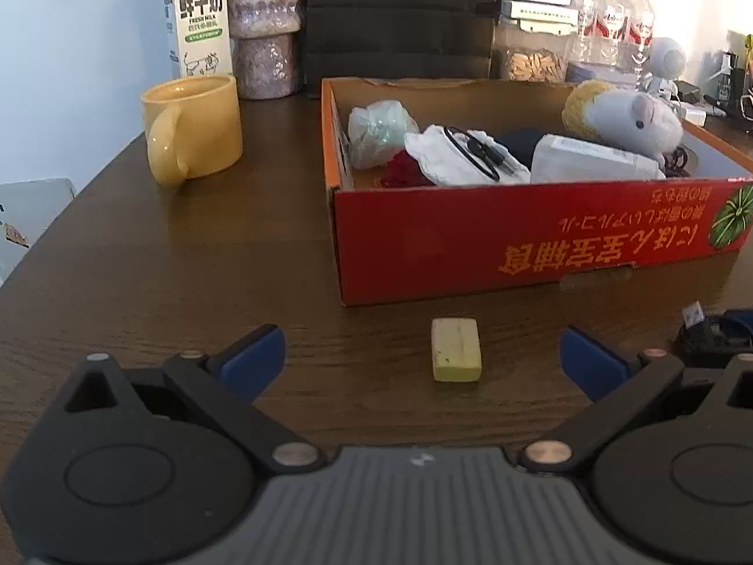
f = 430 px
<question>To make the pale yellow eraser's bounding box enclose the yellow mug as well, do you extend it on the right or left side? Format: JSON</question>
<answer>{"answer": "left"}</answer>
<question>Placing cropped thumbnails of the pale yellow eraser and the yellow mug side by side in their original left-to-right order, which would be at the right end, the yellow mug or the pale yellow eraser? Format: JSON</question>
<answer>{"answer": "the pale yellow eraser"}</answer>
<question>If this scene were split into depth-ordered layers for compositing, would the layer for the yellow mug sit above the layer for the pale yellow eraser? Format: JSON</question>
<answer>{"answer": "no"}</answer>
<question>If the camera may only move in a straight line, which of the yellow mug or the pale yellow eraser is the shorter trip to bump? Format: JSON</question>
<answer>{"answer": "the pale yellow eraser"}</answer>
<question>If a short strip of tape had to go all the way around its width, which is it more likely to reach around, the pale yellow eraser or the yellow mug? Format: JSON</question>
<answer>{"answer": "the pale yellow eraser"}</answer>
